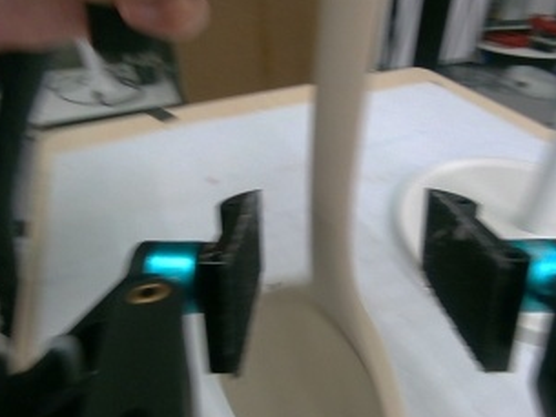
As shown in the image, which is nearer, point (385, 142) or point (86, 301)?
point (86, 301)

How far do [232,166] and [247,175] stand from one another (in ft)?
0.076

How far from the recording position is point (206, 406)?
8.48 inches

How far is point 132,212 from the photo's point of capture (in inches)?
13.98

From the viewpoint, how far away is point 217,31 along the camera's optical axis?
1658mm

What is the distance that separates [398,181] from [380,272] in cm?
12.4

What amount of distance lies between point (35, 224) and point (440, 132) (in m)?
0.421

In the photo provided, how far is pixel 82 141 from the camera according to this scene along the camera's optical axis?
18.27 inches

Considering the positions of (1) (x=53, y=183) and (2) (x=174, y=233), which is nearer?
(2) (x=174, y=233)

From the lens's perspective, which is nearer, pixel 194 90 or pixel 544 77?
pixel 194 90

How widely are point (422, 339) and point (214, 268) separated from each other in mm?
205

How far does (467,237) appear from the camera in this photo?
0.081 meters

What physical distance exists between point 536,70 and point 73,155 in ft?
9.320

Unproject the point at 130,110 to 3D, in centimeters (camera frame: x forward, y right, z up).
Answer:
(183.2, -66.5, 44.6)

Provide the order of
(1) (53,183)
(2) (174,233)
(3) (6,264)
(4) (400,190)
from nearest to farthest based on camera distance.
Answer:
(3) (6,264) → (2) (174,233) → (4) (400,190) → (1) (53,183)

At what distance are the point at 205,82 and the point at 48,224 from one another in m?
1.542

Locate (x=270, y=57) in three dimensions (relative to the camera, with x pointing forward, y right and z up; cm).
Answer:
(177.8, -3.0, 67.9)

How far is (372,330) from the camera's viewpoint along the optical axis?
9.68 inches

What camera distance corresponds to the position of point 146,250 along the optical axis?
81 mm

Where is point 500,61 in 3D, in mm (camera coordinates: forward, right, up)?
(2537, 1484, 986)

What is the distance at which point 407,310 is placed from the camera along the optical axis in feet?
0.844

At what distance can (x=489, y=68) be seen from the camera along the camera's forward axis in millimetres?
2470

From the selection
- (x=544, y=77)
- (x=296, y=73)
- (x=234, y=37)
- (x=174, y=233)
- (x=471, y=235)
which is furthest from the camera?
(x=544, y=77)
